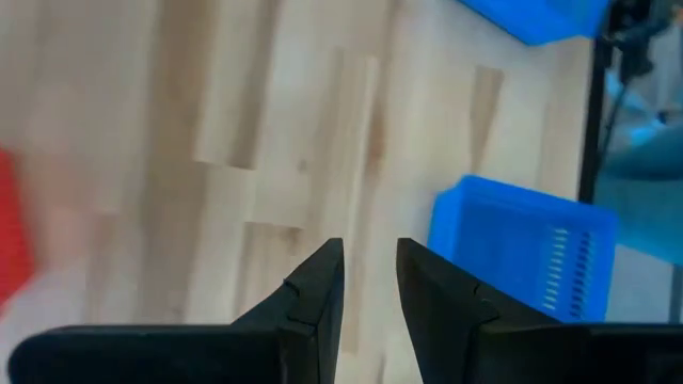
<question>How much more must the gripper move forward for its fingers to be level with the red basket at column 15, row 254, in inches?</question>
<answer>~4.0 in.</answer>
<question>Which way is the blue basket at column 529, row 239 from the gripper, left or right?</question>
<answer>Right.</answer>
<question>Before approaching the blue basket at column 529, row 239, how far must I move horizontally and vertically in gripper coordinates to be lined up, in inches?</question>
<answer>Right by 6.7 in / down by 3.9 in.</answer>
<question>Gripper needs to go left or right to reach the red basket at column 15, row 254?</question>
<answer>Left.</answer>
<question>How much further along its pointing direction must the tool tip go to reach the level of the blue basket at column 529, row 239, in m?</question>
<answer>~0.205 m.</answer>
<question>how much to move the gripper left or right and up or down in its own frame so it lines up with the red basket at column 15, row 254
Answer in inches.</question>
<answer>Left by 9.0 in / down by 2.3 in.</answer>
